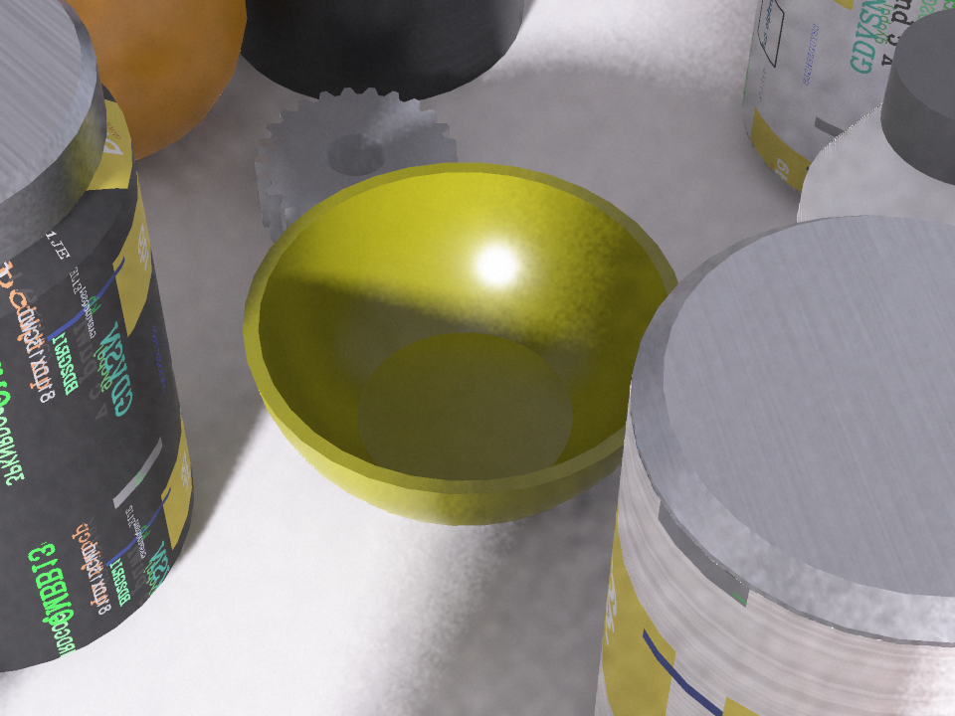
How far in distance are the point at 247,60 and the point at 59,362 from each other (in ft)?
0.61

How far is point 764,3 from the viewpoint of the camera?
0.41 meters

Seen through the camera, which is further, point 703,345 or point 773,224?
point 773,224

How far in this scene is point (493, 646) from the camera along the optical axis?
34.9cm

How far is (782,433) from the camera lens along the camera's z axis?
24.2 centimetres

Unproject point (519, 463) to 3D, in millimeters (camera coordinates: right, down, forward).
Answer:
(9, 21, 372)

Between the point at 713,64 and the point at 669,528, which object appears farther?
the point at 713,64

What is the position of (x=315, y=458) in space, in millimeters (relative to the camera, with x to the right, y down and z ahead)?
(-30, 19, 339)

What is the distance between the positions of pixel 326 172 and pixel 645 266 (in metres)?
0.08

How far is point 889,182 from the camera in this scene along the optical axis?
304 mm

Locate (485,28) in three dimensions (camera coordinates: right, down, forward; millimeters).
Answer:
(2, -80, 445)

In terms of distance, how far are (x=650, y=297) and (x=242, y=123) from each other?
125 mm

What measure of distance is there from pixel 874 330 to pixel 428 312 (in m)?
0.15

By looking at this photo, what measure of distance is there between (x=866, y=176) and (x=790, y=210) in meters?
0.12

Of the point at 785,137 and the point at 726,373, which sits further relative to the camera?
the point at 785,137

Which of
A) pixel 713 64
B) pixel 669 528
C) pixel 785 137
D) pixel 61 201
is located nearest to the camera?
pixel 669 528

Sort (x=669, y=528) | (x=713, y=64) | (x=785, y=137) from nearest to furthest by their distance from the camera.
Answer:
(x=669, y=528), (x=785, y=137), (x=713, y=64)

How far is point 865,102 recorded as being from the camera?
39.3 centimetres

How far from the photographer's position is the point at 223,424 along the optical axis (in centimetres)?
38.3

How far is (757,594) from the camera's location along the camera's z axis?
0.23 metres

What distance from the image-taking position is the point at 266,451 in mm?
378

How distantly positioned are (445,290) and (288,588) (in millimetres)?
76

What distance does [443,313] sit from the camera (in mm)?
394
